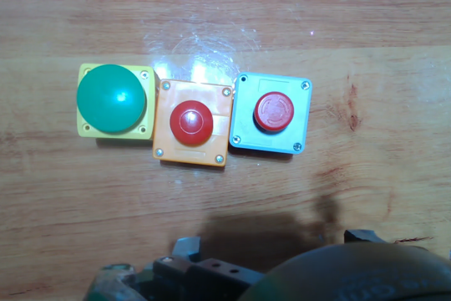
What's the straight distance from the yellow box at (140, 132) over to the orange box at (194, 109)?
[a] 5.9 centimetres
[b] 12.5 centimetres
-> a
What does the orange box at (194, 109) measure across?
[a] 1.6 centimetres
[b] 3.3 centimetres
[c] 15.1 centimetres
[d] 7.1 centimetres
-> d
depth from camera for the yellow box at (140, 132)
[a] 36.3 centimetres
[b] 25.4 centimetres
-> a
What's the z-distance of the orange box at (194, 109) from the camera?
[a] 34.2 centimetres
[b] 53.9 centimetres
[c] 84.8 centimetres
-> a
